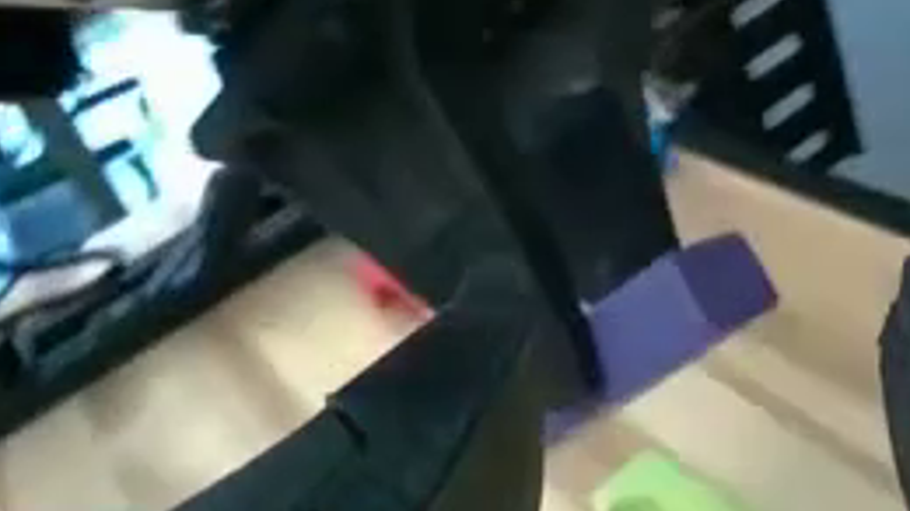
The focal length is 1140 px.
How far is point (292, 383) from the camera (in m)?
0.54
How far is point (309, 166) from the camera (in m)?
0.20
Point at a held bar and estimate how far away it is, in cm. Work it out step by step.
Location: (684, 313)
Edges: (619, 285), (673, 372)
Size in pixels = sqrt((673 - 619)**2 + (372 - 285)**2) = 102 px
Actual size ~ 1.7 cm
Distance = focal length * actual size / size in pixels = 1140 * 1.7 / 102 = 19.0 cm
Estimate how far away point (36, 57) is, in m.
0.18
